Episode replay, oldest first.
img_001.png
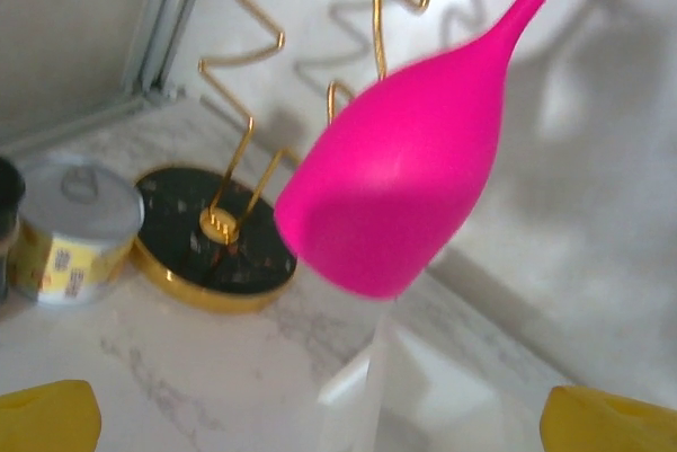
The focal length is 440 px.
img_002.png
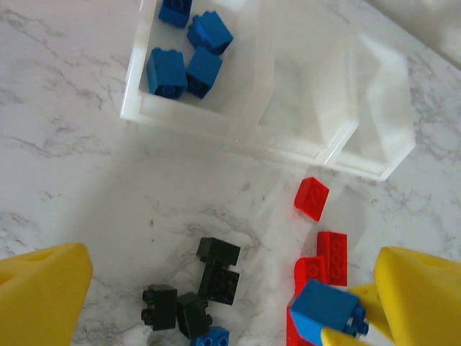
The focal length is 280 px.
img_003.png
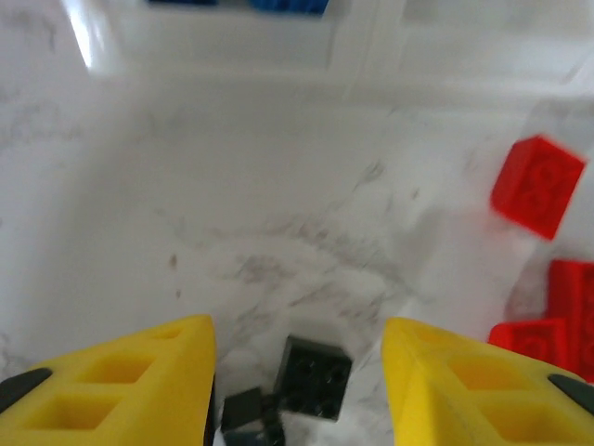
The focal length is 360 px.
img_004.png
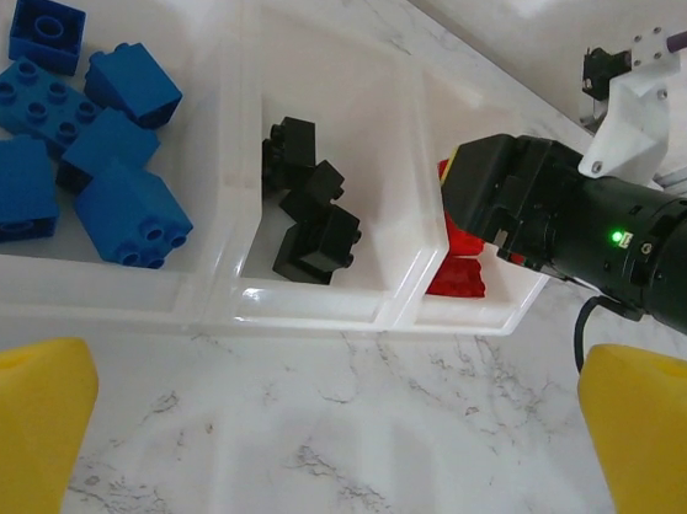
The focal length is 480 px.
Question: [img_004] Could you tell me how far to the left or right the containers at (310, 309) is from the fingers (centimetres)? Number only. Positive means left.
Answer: 1.5

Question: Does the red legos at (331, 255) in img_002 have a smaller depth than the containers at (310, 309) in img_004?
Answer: no

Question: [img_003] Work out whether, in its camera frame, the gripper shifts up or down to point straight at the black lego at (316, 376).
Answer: down

